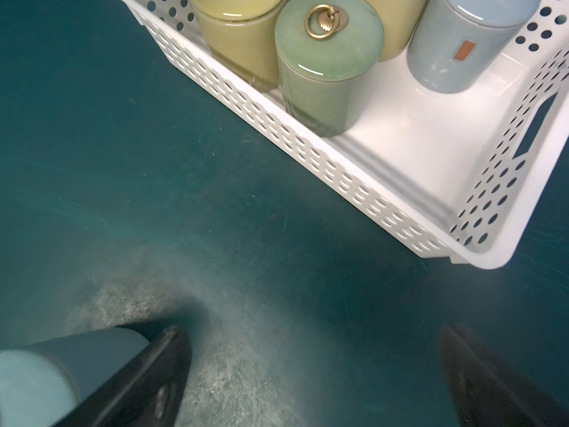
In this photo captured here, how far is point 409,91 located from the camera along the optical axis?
275 millimetres

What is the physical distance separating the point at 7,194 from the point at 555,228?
0.505 metres

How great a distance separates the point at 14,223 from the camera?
26.2cm

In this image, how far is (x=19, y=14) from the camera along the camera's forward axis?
1.041 ft

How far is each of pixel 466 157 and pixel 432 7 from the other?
132mm

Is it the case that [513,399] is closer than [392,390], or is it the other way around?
[513,399]

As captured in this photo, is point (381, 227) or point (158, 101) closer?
point (381, 227)

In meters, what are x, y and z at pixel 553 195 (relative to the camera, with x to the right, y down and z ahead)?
(0.263, -0.016, 0.240)

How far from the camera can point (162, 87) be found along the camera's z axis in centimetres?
28.9

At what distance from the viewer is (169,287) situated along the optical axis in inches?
9.55

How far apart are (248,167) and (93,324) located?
17.3 cm

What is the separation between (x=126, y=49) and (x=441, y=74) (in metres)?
0.329

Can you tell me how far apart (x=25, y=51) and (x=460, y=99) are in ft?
1.534

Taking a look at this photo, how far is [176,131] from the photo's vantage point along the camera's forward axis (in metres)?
0.276

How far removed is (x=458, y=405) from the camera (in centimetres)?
8.7

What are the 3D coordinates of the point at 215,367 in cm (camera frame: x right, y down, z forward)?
(-5.2, 11.1, 22.6)

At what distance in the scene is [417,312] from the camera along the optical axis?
0.743ft

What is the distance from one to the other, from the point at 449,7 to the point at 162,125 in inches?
10.77

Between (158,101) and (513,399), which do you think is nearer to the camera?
(513,399)

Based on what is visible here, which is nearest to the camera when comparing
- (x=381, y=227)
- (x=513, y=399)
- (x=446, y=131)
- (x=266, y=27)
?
(x=513, y=399)

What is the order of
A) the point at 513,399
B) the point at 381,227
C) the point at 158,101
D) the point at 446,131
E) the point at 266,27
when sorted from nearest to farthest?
the point at 513,399 < the point at 266,27 < the point at 381,227 < the point at 446,131 < the point at 158,101

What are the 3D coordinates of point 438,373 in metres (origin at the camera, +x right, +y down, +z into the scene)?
(0.125, 0.120, 0.216)

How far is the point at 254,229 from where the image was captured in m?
0.250
